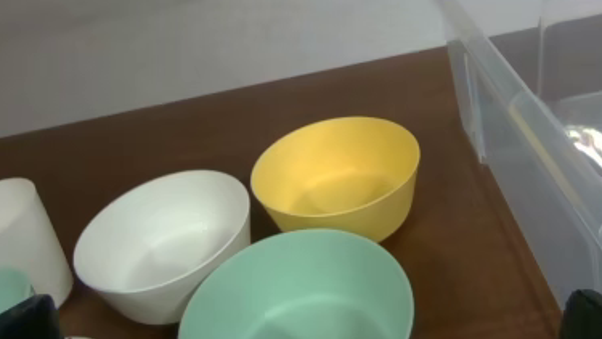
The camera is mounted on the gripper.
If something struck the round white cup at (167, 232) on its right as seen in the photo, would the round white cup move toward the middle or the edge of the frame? the edge
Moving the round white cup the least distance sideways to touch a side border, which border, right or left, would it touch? left
